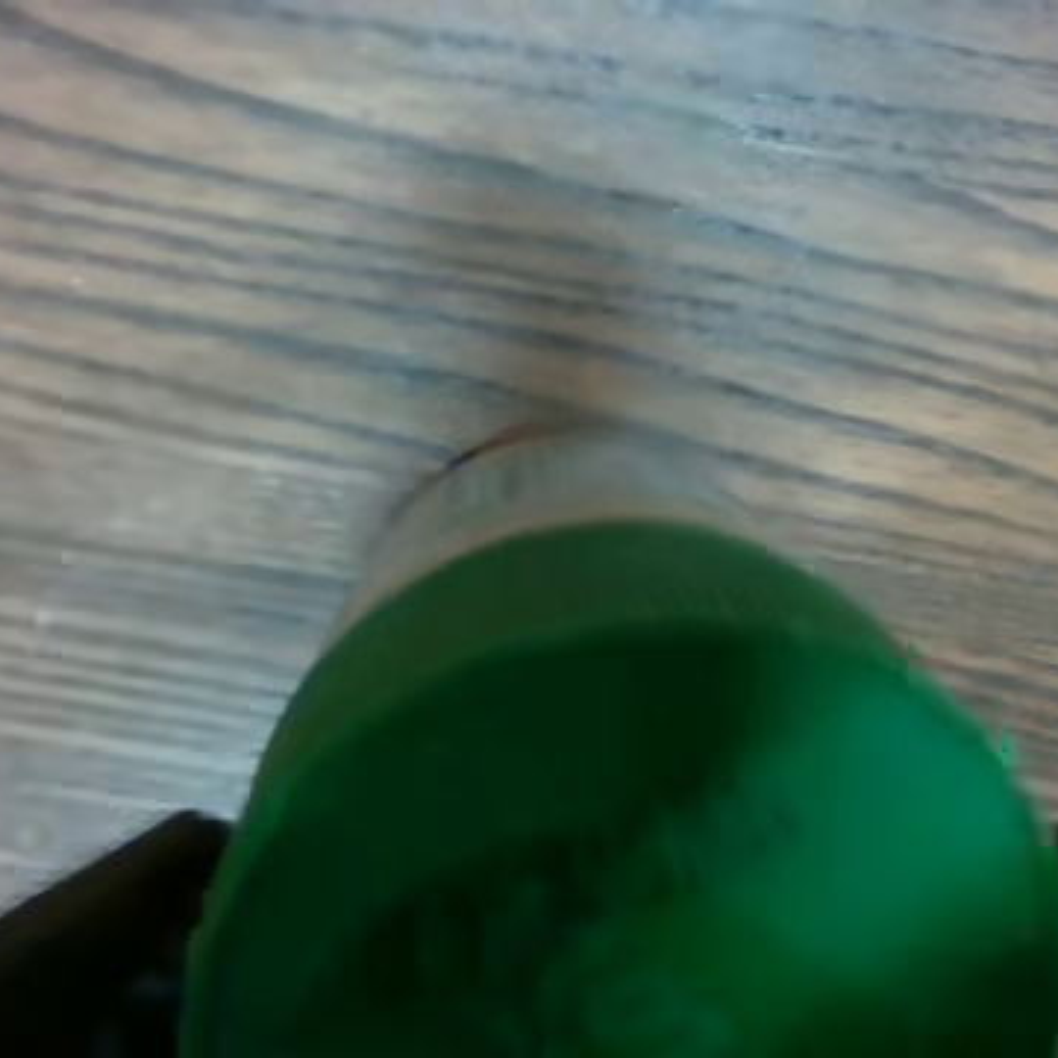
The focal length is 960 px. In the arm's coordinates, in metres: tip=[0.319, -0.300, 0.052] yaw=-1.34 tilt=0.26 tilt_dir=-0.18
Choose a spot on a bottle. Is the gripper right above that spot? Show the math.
Bottle: at (627, 794)
Where the gripper would land: (584, 663)
Gap right in the image ≈ -0.002 m
Gap up in the image ≈ 0.023 m (measured in the arm's xy plane; from this camera angle, the point appears below the landing spot)
Image right, in the arm's axes = (cos(yaw), sin(yaw)) = (cos(-1.34), sin(-1.34)) = (0.229, -0.973)
Image up, in the arm's axes = (-sin(yaw), cos(yaw)) = (0.973, 0.229)
Move = gap right × image right + gap up × image up = -0.002 × (0.229, -0.973) + 0.023 × (0.973, 0.229) = (0.022, 0.007) m
Target = tip + move = (0.319, -0.300) + (0.022, 0.007) = (0.341, -0.293) m
Length of the move = √(0.022² + 0.007²) = 0.023 m
Lined up (within 0.02 m)? 0.023 ≥ 0.02, so no
